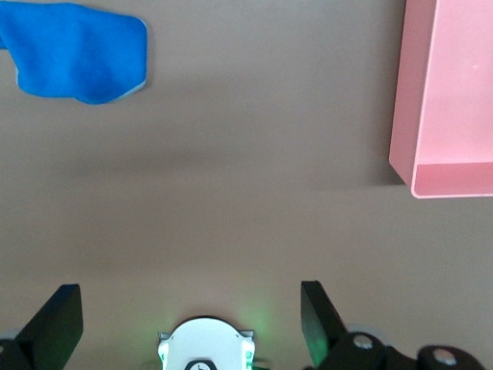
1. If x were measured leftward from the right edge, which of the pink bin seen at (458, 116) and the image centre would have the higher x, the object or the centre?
the centre
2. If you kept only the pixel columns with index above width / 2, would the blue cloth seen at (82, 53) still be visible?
no
